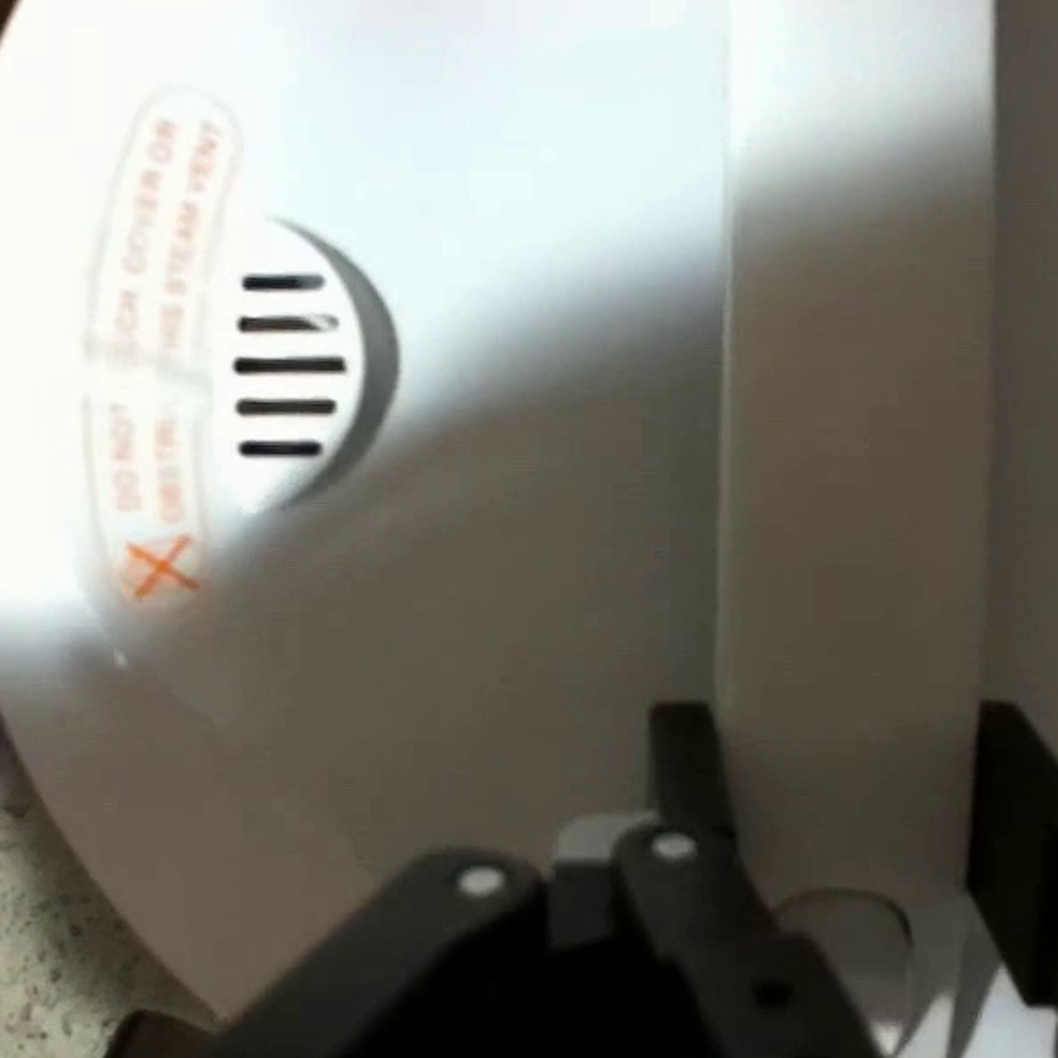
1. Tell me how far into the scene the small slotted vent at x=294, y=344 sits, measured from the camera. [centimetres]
The depth is 18.4 centimetres.
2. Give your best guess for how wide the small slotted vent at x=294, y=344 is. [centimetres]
1.9 centimetres or so.
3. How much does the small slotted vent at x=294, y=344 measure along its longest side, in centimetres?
I make the small slotted vent at x=294, y=344 about 3.7 centimetres.
